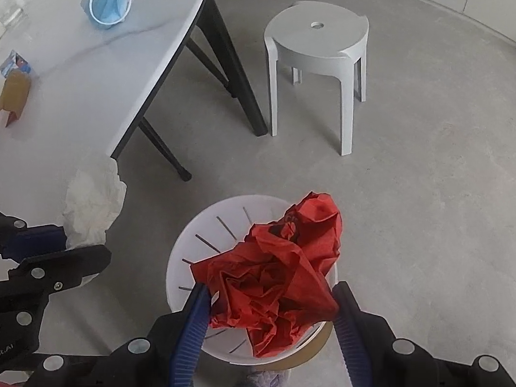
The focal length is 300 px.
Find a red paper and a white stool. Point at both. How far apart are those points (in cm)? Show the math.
Red paper: pixel (271, 286), depth: about 11.7 cm
White stool: pixel (322, 38), depth: about 67.8 cm
Offset in the image plane: about 50.9 cm
Depth offset = 67.8 - 11.7 = 56.1 cm
Straight-line distance = sqrt(offset in the image plane^2 + depth offset^2) = sqrt(50.9^2 + 56.1^2) = 75.7 cm
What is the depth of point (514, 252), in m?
0.807
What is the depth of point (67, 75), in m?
0.314
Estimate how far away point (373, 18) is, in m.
1.269
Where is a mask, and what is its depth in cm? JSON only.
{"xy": [106, 9], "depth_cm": 28.8}
